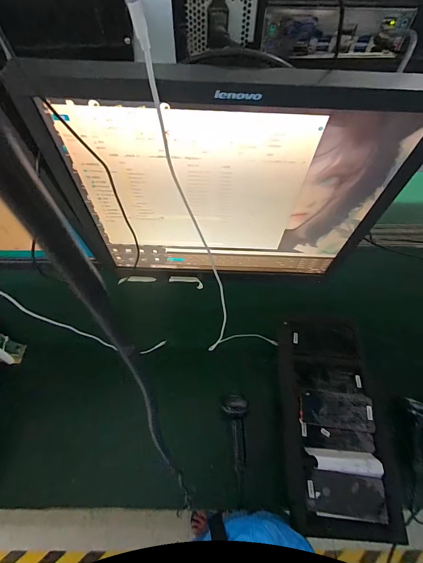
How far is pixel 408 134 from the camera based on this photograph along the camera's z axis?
26.6 centimetres

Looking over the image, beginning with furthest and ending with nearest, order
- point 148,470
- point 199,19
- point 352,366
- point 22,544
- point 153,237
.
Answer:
1. point 22,544
2. point 148,470
3. point 352,366
4. point 153,237
5. point 199,19

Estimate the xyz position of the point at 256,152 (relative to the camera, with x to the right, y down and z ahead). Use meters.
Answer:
(0.043, -0.124, 0.282)

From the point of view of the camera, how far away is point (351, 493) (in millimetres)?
587

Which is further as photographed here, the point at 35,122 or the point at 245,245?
the point at 245,245

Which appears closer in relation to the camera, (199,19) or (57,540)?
(199,19)

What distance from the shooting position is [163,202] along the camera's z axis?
1.142 ft

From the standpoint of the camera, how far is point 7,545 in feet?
3.77

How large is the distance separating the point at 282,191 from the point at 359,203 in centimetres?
9.5

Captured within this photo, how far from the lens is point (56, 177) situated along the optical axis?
0.32 metres

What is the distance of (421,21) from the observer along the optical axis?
31.3 centimetres

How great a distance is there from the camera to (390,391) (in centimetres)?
72.4

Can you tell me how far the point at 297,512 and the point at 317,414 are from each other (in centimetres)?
20.0

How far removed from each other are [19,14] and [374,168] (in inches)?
15.88

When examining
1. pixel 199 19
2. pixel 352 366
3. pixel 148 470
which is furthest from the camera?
pixel 148 470

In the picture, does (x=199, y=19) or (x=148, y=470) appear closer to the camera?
(x=199, y=19)

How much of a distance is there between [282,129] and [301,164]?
4.6 centimetres

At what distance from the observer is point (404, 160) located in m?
0.29

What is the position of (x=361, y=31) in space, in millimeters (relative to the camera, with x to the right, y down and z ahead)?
(166, -277, 325)

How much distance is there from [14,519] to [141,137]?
1619 millimetres

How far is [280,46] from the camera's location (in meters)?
0.33

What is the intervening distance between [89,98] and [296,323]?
2.339 feet

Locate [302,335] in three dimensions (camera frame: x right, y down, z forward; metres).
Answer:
(0.249, 0.148, 0.800)
